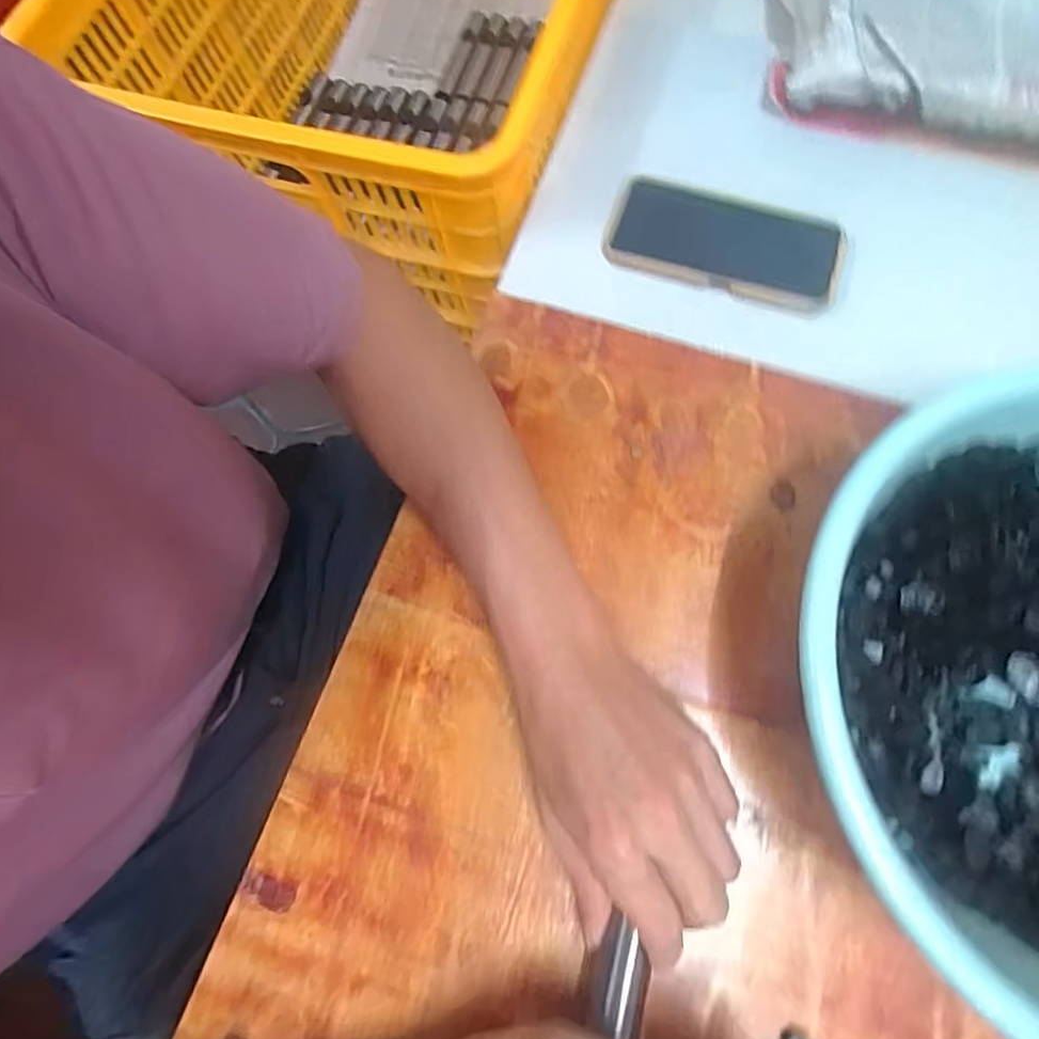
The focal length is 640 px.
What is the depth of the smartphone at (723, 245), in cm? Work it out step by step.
Opposite edges: (611, 217), (837, 273)
Physical span across the line of sight ≈ 17.3 cm
Apparent span = √((837 - 611)² + (273 - 217)²) = 233 px
Depth = focal length × physical span / apparent span = 640 × 17.3 / 233 = 47.5 cm
